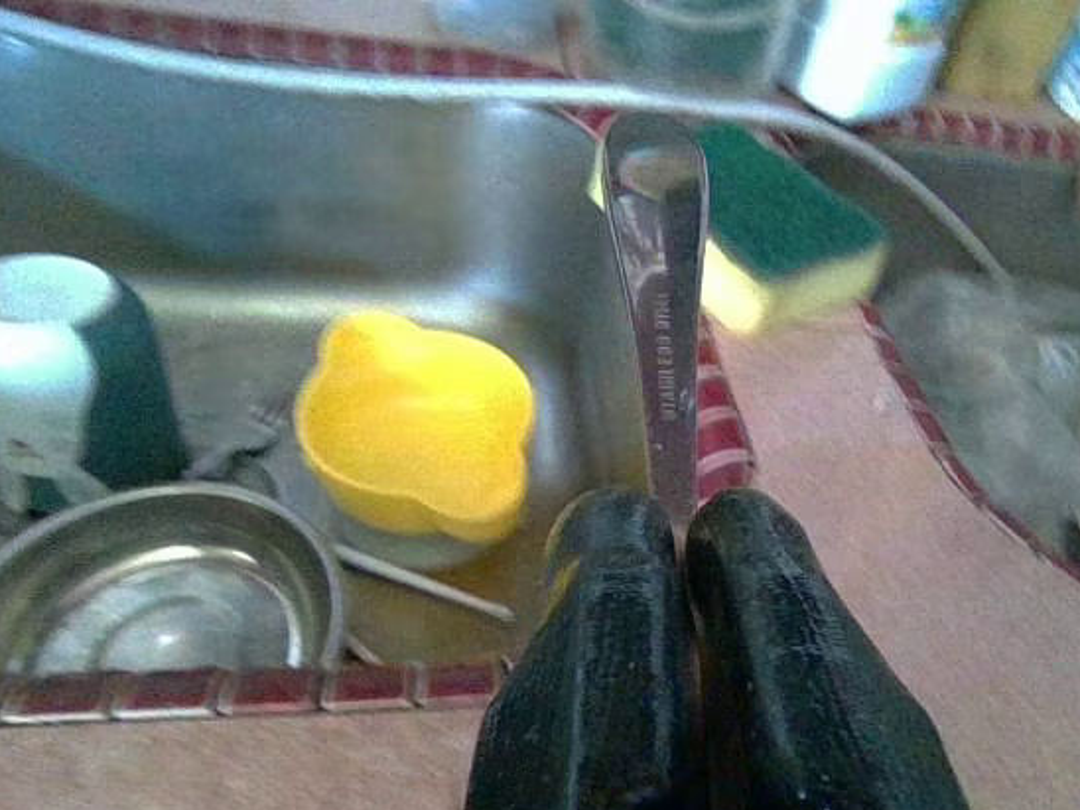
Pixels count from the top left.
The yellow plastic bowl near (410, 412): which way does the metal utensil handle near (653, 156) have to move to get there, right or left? Left.
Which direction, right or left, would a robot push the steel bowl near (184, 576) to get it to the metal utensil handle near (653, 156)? Right.
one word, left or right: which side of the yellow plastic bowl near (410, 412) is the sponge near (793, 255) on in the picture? Right.
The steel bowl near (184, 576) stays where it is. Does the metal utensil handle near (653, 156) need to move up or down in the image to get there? Down.
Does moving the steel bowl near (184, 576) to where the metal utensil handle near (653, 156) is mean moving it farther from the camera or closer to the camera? Closer.
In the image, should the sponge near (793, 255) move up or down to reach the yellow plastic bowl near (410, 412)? Down.
